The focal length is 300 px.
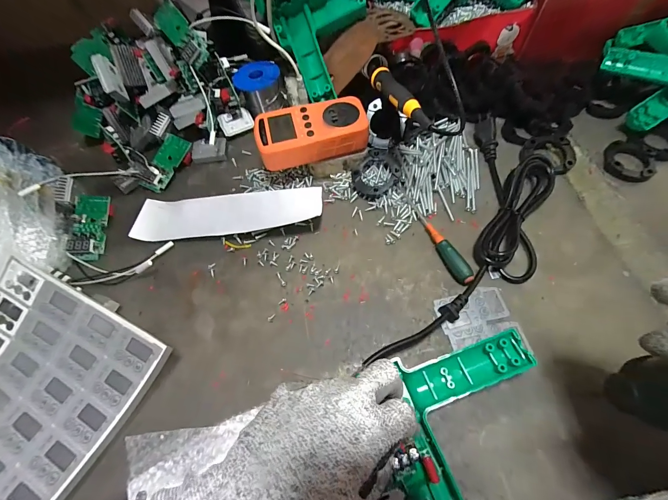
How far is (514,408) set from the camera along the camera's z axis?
262 millimetres

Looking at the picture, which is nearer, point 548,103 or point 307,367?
point 307,367

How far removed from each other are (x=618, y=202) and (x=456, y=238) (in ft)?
0.641

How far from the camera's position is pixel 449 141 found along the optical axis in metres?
0.393

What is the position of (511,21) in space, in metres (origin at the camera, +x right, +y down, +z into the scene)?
(0.233, -0.302, 0.398)

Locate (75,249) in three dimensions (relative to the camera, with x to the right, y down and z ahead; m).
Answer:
(-0.292, -0.001, 0.340)

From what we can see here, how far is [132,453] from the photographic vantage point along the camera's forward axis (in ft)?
0.802

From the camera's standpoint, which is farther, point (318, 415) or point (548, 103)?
point (548, 103)

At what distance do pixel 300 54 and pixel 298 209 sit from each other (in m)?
0.216

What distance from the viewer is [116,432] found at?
259 mm

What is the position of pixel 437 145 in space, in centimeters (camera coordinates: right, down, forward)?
(13.2, -13.3, 38.5)

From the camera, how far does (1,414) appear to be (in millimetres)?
257

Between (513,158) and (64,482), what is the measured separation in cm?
55.1

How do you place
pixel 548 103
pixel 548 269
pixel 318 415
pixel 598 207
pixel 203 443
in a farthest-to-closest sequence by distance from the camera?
pixel 548 103, pixel 598 207, pixel 548 269, pixel 203 443, pixel 318 415

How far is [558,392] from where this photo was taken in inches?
10.42

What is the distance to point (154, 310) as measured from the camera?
0.317m

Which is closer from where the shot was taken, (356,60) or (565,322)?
(565,322)

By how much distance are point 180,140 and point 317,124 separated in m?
0.193

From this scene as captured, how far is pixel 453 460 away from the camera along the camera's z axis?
24.4 cm

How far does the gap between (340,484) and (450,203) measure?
303 millimetres

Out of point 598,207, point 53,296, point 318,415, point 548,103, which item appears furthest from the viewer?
point 548,103

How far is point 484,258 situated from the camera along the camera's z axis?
31.4 centimetres

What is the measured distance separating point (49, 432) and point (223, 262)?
20.0 cm
